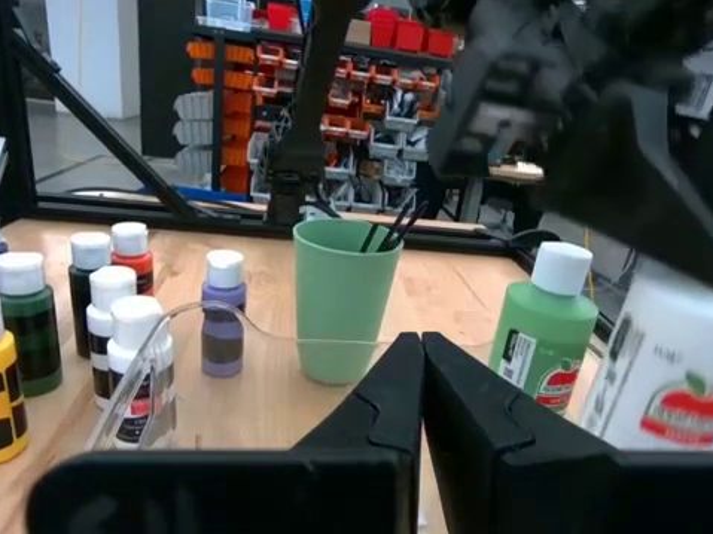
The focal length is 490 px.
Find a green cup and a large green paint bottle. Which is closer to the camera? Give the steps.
Green cup: at (344, 275), depth ≈ 34.2 cm
Large green paint bottle: at (550, 316), depth ≈ 24.7 cm
Compare the depths: 24.7 < 34.2
Closer to the camera: large green paint bottle
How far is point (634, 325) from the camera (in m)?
0.195
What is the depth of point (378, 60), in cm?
207.8
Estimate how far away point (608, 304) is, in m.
2.834
